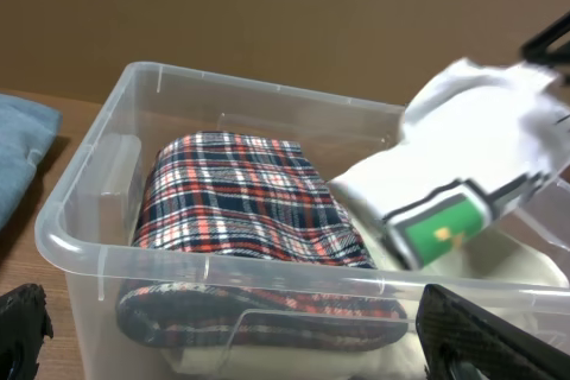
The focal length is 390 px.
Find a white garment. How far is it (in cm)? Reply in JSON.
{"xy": [472, 156], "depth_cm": 29.1}
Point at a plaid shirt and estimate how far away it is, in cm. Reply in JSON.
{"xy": [234, 209], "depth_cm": 27.3}
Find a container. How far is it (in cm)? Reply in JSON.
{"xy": [92, 264], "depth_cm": 15.9}
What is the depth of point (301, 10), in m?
0.538
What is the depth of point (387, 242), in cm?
29.0
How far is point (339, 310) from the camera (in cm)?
19.0
